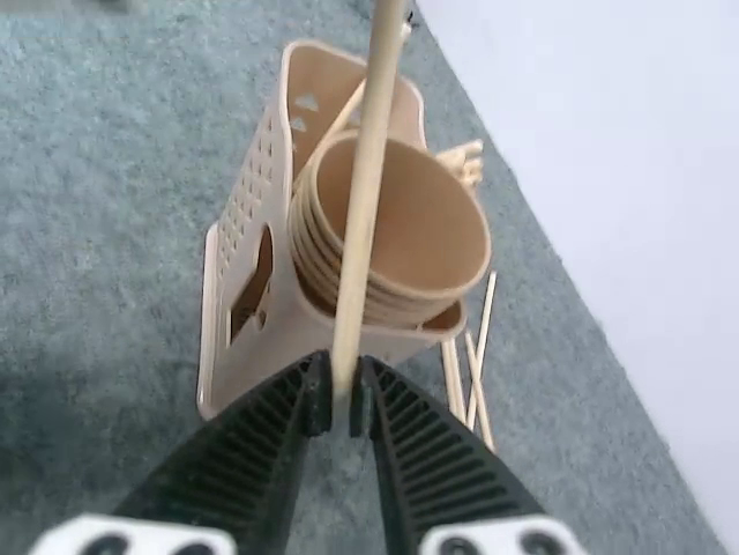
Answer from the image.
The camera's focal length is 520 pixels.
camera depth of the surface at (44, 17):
396 mm
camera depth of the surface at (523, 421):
447 mm
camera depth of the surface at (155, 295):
326 mm
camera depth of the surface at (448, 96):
656 mm
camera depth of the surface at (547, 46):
591 mm
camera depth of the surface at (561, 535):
76 mm
